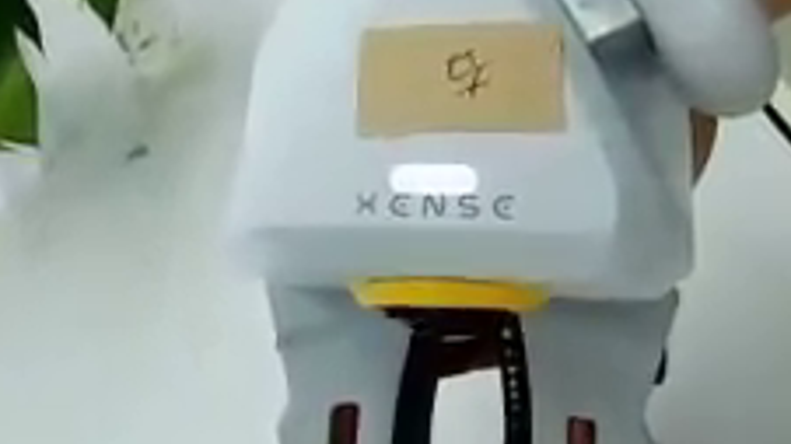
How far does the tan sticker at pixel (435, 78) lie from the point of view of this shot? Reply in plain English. The tan sticker at pixel (435, 78) lies at roughly 8.7 cm from the camera.
